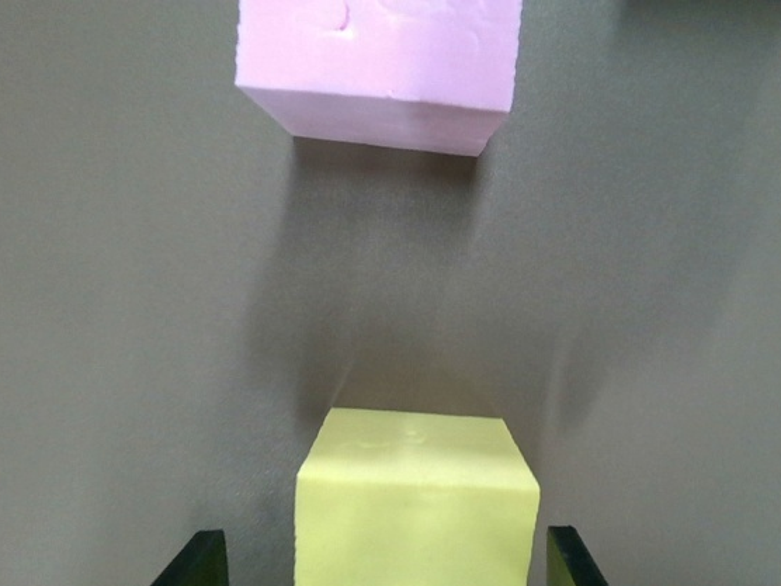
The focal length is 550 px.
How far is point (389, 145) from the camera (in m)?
0.176
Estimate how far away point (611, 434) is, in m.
0.197
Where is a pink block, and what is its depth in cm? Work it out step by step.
Location: (378, 63)
Opposite edges: (235, 78), (514, 78)
Size in pixels = 514 − 235 = 279 px
True size ≈ 6.3 cm
Distance = focal length × true size ÷ size in pixels = 550 × 6.3 ÷ 279 = 12.4 cm
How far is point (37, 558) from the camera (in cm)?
20.3
